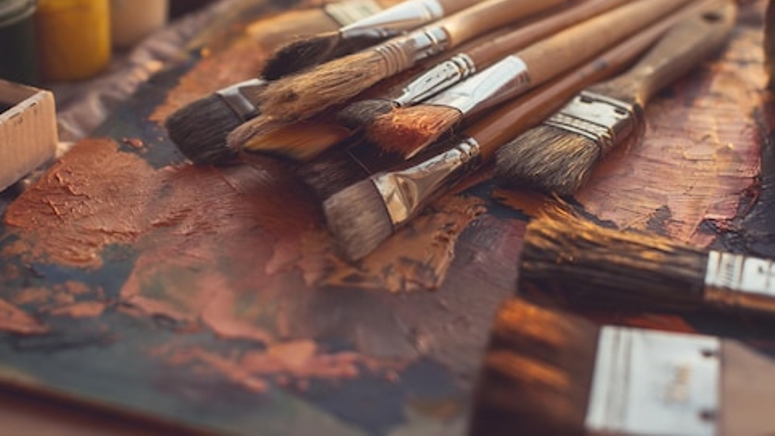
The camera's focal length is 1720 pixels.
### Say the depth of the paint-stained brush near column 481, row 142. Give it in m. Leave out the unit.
0.488

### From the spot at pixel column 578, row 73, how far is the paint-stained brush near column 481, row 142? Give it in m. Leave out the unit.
0.052

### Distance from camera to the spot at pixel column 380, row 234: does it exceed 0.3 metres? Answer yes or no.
yes

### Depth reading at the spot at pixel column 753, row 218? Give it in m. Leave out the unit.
0.472

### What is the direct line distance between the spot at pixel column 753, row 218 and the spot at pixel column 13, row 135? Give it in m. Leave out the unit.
0.208

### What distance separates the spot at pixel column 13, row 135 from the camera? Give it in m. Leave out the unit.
0.490

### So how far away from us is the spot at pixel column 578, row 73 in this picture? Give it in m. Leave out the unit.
0.522

